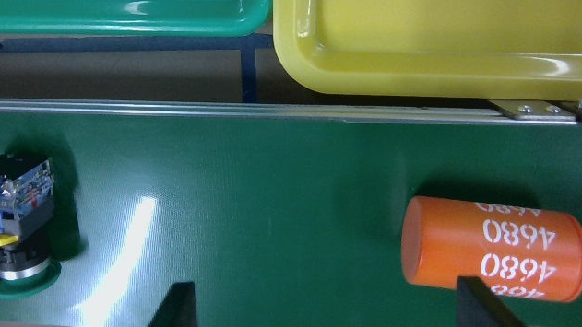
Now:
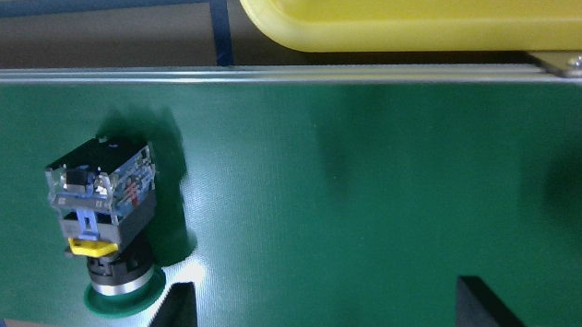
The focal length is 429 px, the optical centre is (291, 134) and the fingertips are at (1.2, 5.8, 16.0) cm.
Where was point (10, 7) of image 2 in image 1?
[55, 44]
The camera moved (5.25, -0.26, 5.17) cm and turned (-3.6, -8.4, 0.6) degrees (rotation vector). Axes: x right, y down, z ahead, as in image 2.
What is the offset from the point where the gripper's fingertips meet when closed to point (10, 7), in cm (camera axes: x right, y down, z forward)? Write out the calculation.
Same point in image 1: (55, 44)
Lens distortion: small
Without the rotation = (55, 44) rotated by (3.6, 8.4, -0.6) degrees = (128, 24)
Parallax in x = 128 - 10 = 118 px
Pixels from centre = 128 - 291 = -163 px
Depth = (focal length * move right - pixels from centre * move ahead) / parallax = (429 * 5.25 - (-163) * 5.17) / 118 = (2252.25 - (-842.71)) / 118 = 3094.96 / 118 = 26.2 cm
Right of the camera = (x - centre x) * depth / focal length = (10 - 291) * 26.2 / 429 = -17.2 cm
Down from the camera = (y - centre y) * depth / focal length = (7 - 134) * 26.2 / 429 = -7.8 cm
From the fingertips = (right, down, depth) - fingertips = (-17.2, -7.8, 26.2) - (1.2, 5.8, 16.0) = (-18.4, -13.6, 10.2) cm
If I closed now, would that point be between the fingertips? no
